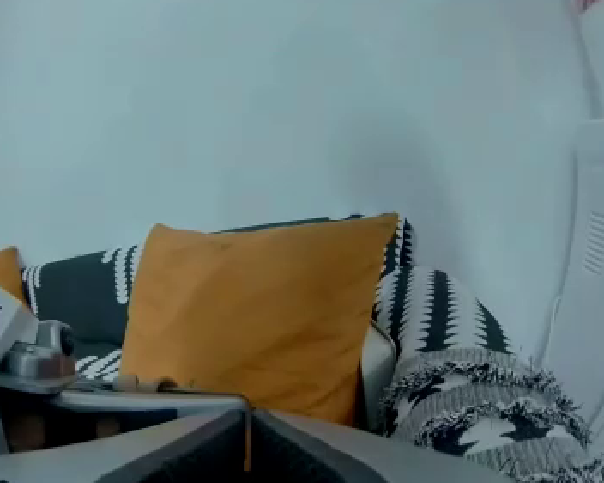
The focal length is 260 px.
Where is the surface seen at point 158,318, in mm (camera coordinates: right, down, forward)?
(-256, 136, 407)

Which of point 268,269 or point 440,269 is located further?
point 440,269

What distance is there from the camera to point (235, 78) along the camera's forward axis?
0.562m

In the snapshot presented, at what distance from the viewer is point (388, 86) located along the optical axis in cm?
53.6

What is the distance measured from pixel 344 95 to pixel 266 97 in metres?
0.169

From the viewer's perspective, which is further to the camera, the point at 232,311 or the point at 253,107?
the point at 253,107

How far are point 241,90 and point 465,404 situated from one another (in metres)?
0.680

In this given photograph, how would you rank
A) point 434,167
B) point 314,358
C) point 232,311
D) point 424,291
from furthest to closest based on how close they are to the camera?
point 434,167
point 424,291
point 232,311
point 314,358

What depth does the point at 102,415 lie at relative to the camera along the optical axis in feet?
0.250

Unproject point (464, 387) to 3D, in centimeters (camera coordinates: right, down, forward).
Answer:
(15.9, 12.9, 21.1)

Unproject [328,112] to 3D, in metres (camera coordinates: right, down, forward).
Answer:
(0.064, -0.282, 0.565)

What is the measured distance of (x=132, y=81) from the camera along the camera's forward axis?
0.579 meters

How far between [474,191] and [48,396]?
72.4cm

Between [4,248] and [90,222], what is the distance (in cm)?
70.2

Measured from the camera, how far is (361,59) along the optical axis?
0.527 m

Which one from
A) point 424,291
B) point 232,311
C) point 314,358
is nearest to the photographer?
point 314,358

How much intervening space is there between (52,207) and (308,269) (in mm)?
1005

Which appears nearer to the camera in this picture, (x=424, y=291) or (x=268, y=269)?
(x=268, y=269)

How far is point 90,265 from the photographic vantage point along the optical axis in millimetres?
675

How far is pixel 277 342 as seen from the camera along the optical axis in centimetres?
30.8

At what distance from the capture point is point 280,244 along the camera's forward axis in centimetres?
37.1

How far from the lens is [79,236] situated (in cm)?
71.0

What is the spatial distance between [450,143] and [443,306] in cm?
38.1
